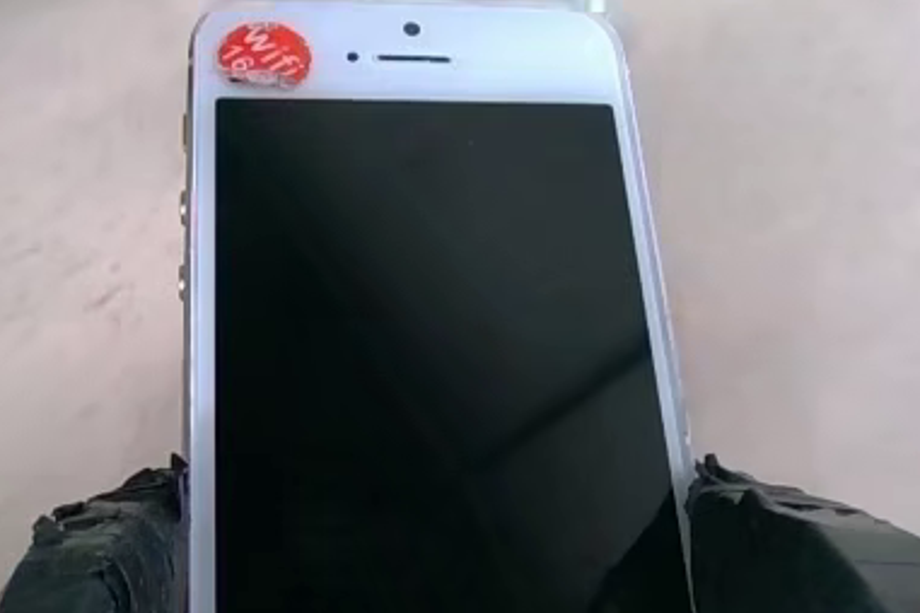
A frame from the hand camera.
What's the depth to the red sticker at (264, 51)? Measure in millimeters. 114 mm
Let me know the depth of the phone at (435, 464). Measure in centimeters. 9.8 cm
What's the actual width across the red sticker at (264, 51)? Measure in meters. 0.011 m
